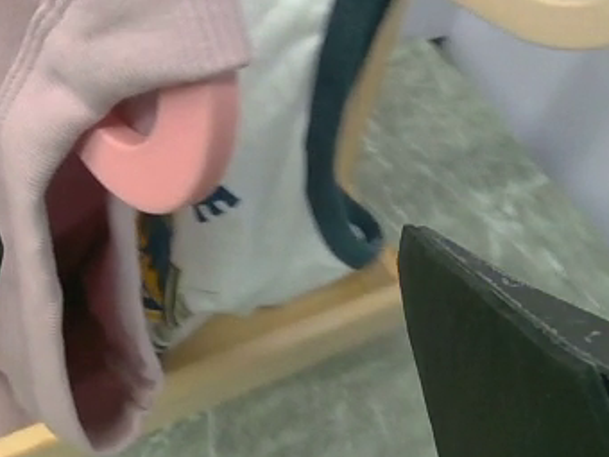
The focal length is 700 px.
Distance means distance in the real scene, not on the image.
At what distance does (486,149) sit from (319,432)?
1.115 ft

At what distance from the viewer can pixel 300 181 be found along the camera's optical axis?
32.5 centimetres

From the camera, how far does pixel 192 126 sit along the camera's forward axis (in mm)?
122

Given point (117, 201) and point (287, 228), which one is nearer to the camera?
point (117, 201)

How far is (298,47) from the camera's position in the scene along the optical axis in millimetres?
271

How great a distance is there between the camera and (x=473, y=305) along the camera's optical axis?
0.358ft

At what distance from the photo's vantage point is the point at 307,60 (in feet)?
0.900

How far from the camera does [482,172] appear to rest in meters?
0.691

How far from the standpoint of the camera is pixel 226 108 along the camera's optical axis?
0.119 meters

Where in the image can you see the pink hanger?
(165,140)

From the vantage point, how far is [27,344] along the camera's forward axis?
0.230 meters

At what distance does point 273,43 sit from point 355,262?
0.502 feet

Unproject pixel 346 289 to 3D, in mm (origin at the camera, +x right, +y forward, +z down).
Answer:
(31, 554, 46)

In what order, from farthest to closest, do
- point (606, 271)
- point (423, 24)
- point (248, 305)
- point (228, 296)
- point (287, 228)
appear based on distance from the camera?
point (423, 24)
point (606, 271)
point (248, 305)
point (228, 296)
point (287, 228)

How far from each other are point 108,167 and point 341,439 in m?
0.402

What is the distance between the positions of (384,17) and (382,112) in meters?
0.450

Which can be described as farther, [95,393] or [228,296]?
[228,296]

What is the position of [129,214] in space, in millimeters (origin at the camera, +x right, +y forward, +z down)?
(-50, 199, -4)
